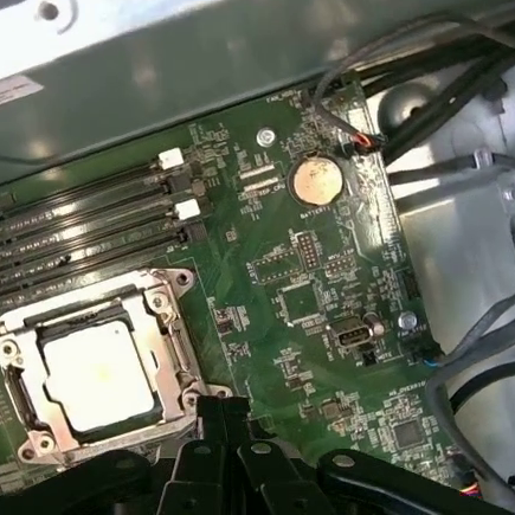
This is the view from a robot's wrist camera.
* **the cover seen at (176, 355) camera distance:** 8 inches.
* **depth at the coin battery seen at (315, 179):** 8 inches.
